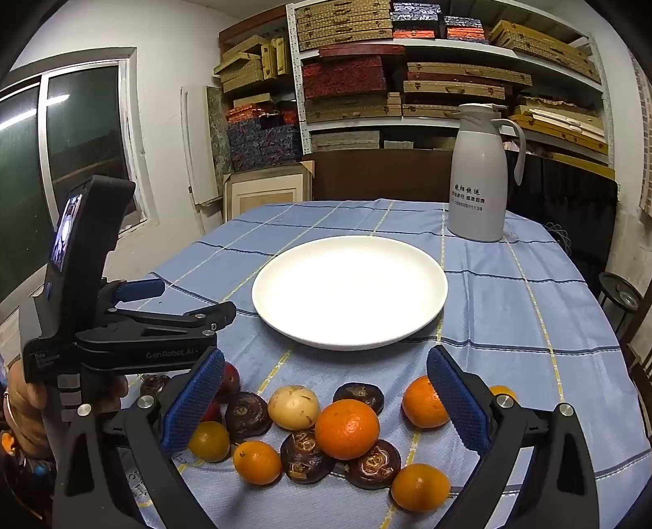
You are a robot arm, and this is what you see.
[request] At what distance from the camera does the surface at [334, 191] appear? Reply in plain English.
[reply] Its depth is about 137.8 cm.
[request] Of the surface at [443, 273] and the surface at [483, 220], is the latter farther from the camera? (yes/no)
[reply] yes
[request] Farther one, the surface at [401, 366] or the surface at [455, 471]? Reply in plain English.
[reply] The surface at [401, 366] is the more distant one.
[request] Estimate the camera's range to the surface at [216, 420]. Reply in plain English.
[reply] Somewhere near 17.6 cm.
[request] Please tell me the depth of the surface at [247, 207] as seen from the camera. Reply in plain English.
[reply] About 153.0 cm from the camera.
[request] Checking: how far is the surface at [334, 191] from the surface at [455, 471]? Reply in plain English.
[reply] approx 137.5 cm
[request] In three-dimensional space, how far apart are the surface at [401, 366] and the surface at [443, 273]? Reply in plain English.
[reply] approx 14.5 cm
